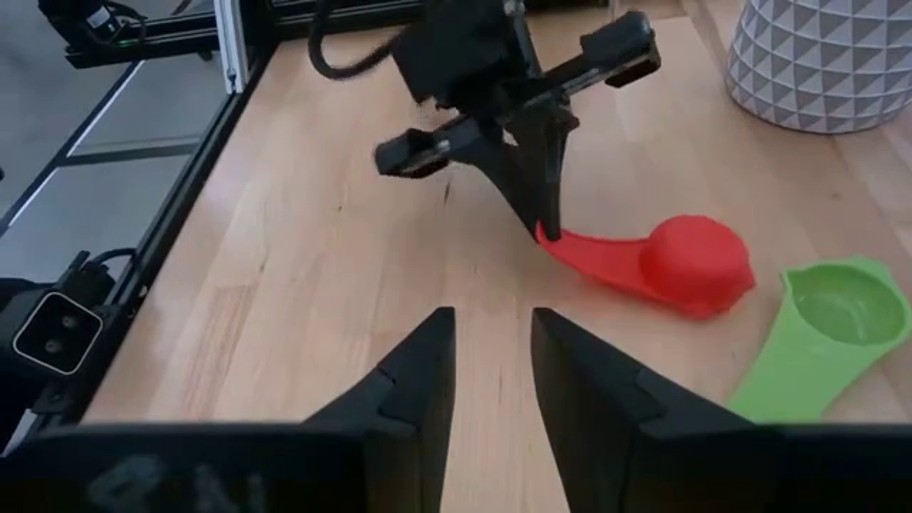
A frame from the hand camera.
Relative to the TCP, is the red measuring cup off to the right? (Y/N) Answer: Y
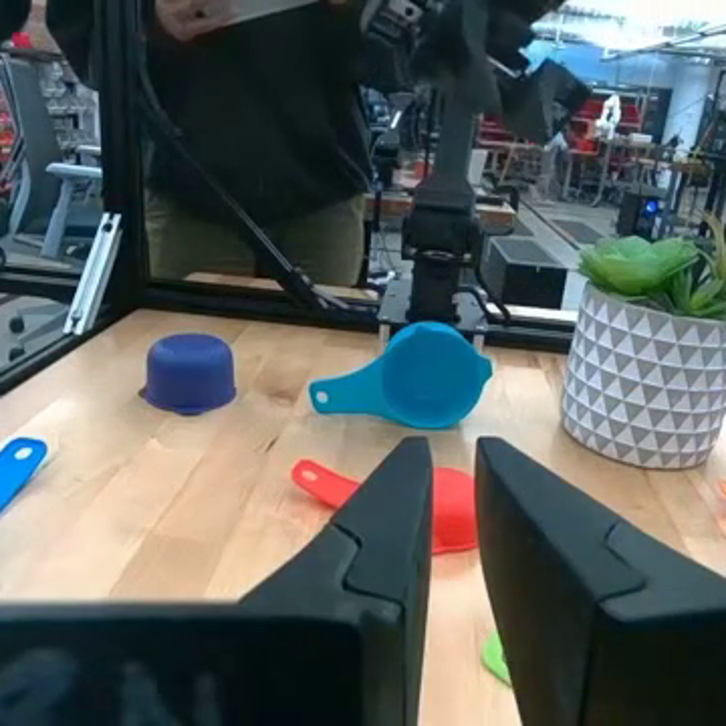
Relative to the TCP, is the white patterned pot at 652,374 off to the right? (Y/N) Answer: Y
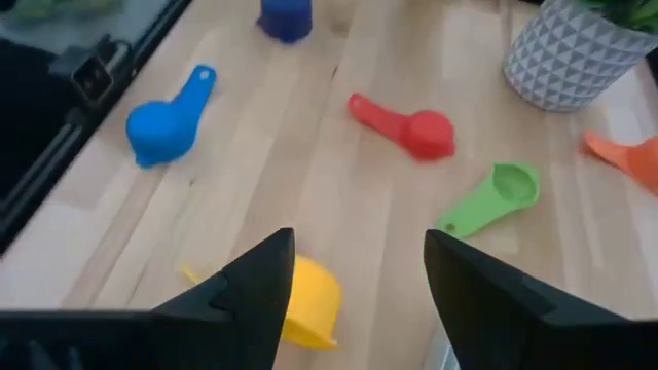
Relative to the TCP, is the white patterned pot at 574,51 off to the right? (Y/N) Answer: Y
